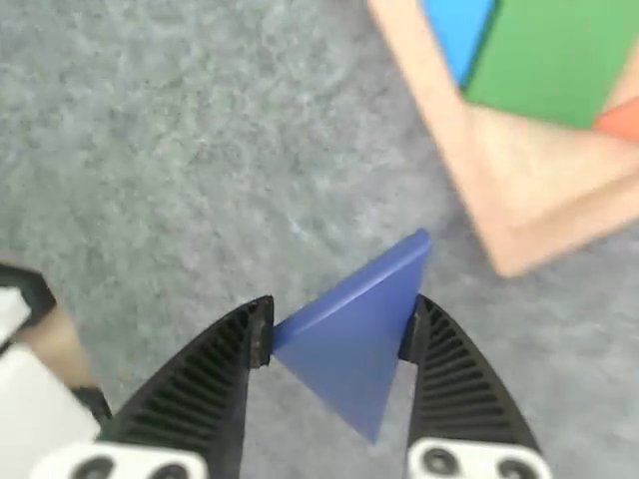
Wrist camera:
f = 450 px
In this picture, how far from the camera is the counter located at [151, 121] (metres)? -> 0.125
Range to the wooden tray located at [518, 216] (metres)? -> 0.142
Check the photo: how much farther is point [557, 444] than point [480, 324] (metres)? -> 0.032
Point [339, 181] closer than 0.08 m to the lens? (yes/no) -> no
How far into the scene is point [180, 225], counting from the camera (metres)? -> 0.139
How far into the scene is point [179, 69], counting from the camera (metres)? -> 0.119
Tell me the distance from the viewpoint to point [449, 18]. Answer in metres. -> 0.107
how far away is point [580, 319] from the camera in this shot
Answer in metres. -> 0.164
